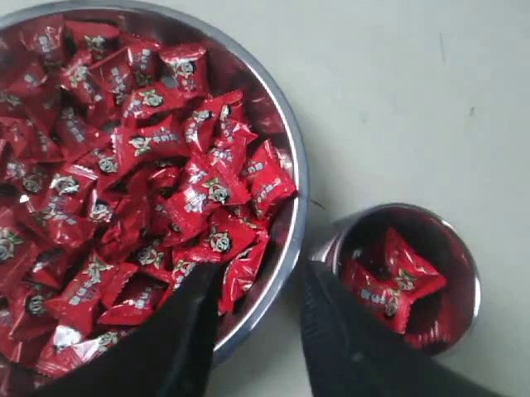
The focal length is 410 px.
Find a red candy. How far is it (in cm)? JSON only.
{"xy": [185, 59], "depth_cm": 26.2}
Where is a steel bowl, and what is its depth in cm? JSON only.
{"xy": [234, 69], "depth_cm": 25.8}
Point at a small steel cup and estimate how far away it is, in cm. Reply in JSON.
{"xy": [429, 235], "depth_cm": 19.7}
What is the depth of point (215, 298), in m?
0.114
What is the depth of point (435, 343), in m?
0.181
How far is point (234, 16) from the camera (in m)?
0.309
